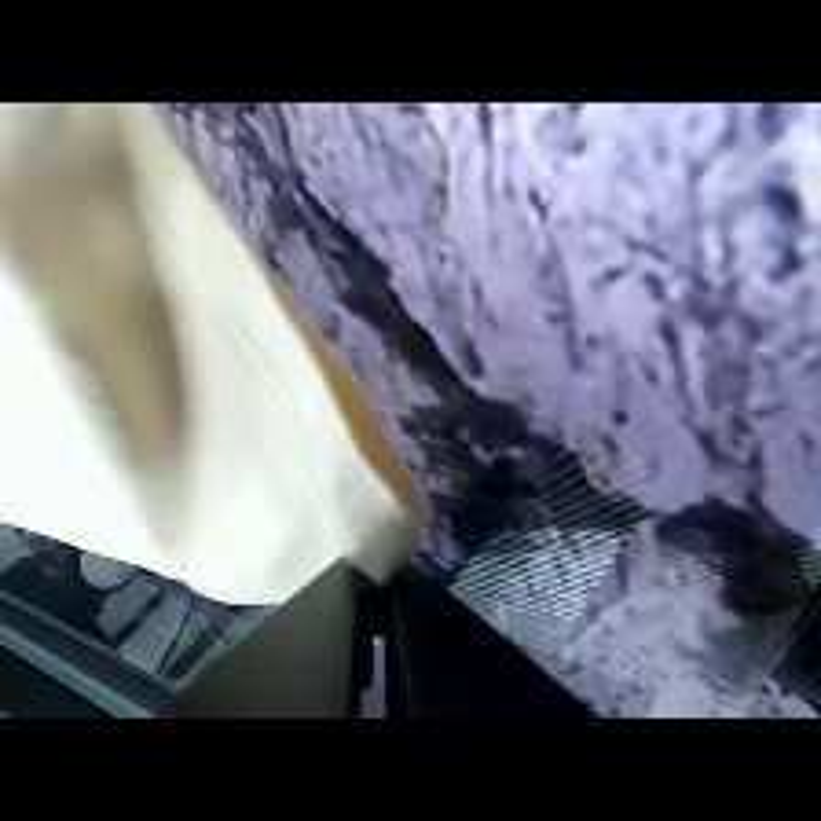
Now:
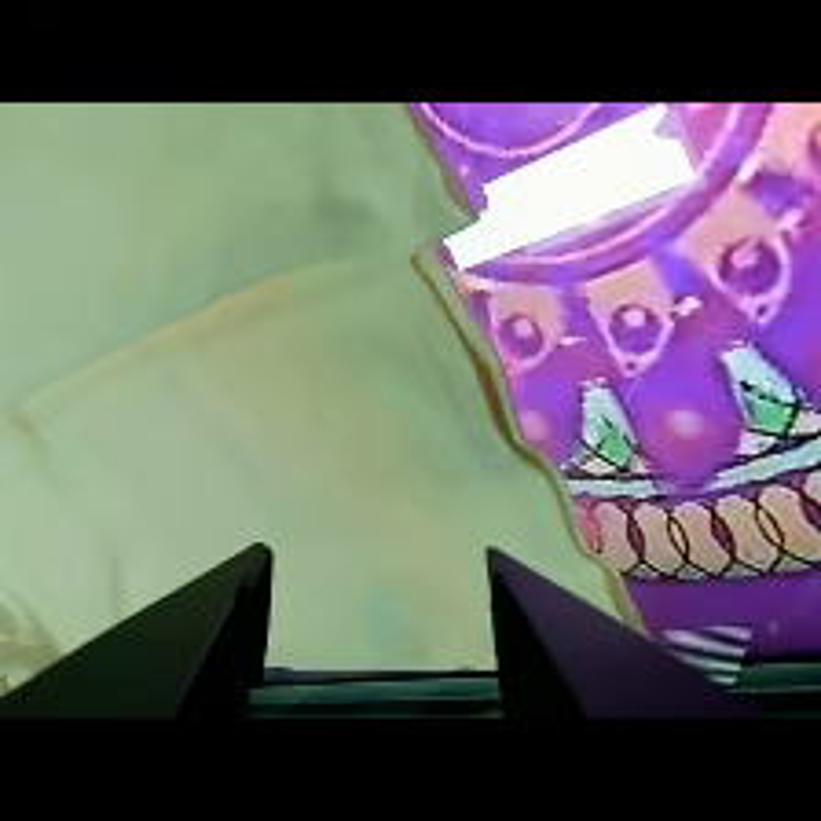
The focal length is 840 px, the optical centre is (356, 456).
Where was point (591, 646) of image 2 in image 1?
on the gripper
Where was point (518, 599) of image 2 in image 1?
on the gripper
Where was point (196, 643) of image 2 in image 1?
on the gripper
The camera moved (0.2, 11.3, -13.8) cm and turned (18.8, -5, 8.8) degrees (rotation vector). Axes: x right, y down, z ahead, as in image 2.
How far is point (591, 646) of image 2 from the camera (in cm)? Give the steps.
Match in image 1: it moves with the camera, so can't triangulate
Depth by eye ≈ 14.0 cm
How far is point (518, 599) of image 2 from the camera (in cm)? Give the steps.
Match in image 1: it moves with the camera, so can't triangulate
Depth by eye ≈ 16.6 cm
